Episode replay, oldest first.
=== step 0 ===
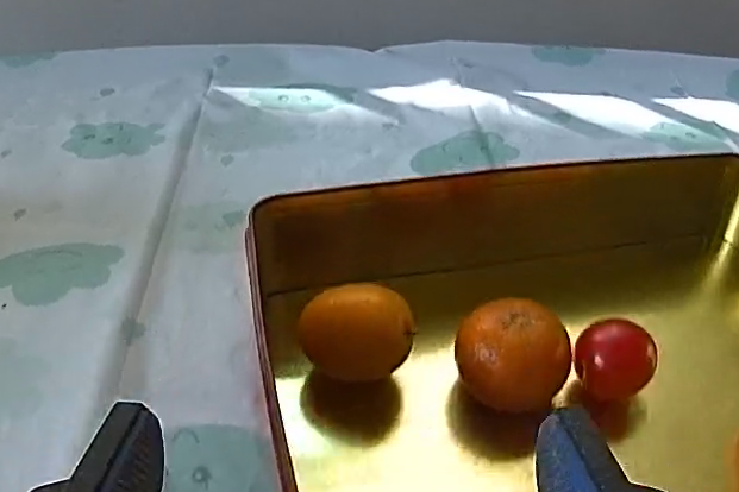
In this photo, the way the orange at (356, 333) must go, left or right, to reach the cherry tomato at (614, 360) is right.
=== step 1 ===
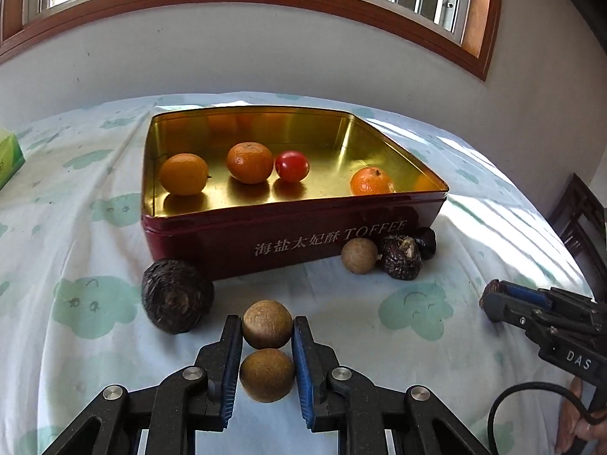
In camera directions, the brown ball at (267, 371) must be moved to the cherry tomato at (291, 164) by 2.1 cm to the right, 12.6 cm up and 12.4 cm forward.
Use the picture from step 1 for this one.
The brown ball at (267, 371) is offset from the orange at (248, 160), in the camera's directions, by 1.5 cm to the right, 12.5 cm down and 11.3 cm back.
